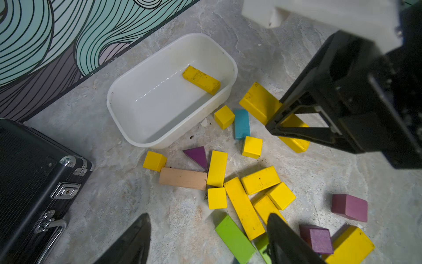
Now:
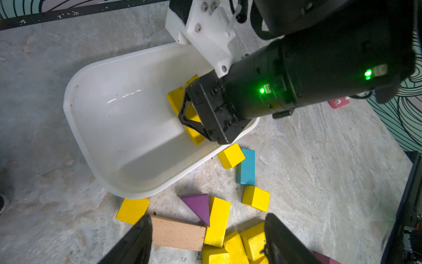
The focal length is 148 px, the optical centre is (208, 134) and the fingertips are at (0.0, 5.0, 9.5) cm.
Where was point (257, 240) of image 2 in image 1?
[252, 178]
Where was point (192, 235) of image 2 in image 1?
[197, 178]
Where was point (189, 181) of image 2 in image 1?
[194, 143]
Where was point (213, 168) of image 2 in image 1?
[213, 131]
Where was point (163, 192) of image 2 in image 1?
[175, 153]
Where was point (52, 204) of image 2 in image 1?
[113, 166]
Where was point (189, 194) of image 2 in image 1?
[191, 149]
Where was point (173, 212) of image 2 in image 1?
[183, 166]
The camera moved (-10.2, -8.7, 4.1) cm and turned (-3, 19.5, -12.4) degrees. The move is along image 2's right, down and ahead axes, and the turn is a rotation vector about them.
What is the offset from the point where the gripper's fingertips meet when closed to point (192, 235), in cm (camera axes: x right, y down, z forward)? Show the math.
Same point in image 1: (197, 178)
Lens distortion: small
Corrected for the turn = (197, 178) rotated by (3, -19.5, 12.4) degrees = (134, 164)
Parallax in y = 164 - 235 = -71 px
Pixels from centre = 164 - 134 = 30 px
Depth = (focal length × move down - pixels from centre × move ahead) / parallax = (148 × (-8.7) - 30 × 4.1) / (-71) = (-1287.6 - 123) / (-71) = -1410.6 / (-71) = 19.9 cm
Right of the camera ≈ -2.1 cm
Down from the camera ≈ 12.6 cm
Offset = (right, down, depth) - fingertips = (-2.1, 12.6, 19.9) - (0.0, 5.0, 9.5) = (-2.1, 7.6, 10.4) cm
Between the fingers? no
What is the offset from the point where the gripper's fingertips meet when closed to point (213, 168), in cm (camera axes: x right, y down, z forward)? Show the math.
Same point in image 1: (213, 131)
Lens distortion: small
Corrected for the turn = (213, 131) rotated by (3, -19.5, 12.4) degrees = (163, 118)
Parallax in x = 163 - 213 = -50 px
Pixels from centre = 163 - 208 = -45 px
Depth = (focal length × move right - pixels from centre × move ahead) / parallax = (148 × (-10.2) - (-45) × 4.1) / (-50) = (-1509.6 - (-184.5)) / (-50) = -1325.1 / (-50) = 26.5 cm
Right of the camera ≈ 1.0 cm
Down from the camera ≈ 5.7 cm
Offset = (right, down, depth) - fingertips = (1.0, 5.7, 26.5) - (0.0, 5.0, 9.5) = (1.0, 0.7, 17.0) cm
Between the fingers? no
